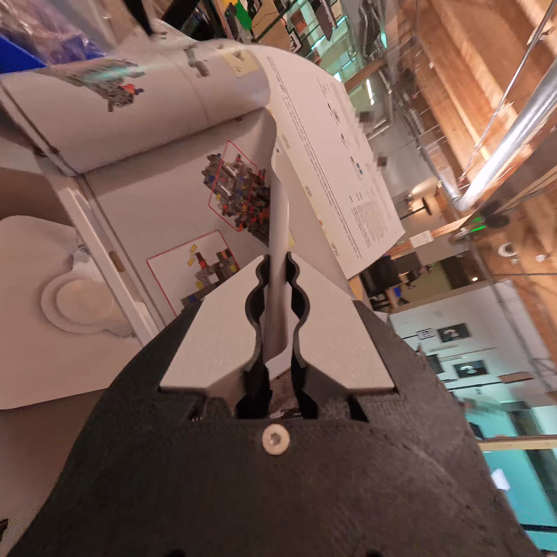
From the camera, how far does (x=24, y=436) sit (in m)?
0.234

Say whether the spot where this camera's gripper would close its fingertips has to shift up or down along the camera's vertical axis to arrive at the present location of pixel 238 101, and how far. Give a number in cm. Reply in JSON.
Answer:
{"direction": "up", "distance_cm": 15.0}

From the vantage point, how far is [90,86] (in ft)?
0.574

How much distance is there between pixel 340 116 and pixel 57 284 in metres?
0.447

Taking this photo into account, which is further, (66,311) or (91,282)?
(91,282)

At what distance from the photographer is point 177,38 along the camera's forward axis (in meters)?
0.253

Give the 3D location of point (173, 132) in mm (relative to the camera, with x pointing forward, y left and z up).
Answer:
(206, 92, 128)

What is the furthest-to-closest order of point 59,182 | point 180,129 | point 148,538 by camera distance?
1. point 180,129
2. point 59,182
3. point 148,538

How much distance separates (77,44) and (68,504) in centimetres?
47.5

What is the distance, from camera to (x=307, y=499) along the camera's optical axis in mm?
42

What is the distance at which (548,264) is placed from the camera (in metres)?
4.319

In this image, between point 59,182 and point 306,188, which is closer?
point 59,182

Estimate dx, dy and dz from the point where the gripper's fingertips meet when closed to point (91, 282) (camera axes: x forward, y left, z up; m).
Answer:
(0.169, 0.258, -0.021)

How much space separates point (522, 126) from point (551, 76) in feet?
2.189

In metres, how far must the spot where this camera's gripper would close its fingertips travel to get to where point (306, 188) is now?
0.148

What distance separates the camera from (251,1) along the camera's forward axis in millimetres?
4377

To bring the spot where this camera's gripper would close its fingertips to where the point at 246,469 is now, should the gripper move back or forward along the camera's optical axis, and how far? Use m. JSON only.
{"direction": "back", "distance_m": 0.107}

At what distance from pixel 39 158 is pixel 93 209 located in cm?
4.8

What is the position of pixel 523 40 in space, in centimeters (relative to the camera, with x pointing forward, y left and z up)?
(298.1, -312.2, 303.3)

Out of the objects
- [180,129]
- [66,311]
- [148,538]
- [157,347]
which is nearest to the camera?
[148,538]

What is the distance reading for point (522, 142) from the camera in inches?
105.28

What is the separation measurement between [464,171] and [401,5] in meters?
3.707

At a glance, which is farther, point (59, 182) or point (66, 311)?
point (66, 311)

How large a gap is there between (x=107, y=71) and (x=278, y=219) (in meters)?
0.189

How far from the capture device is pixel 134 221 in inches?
7.98

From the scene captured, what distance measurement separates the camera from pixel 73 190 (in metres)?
0.185

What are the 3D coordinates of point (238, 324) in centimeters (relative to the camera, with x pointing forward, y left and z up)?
(8.3, 1.4, -1.6)
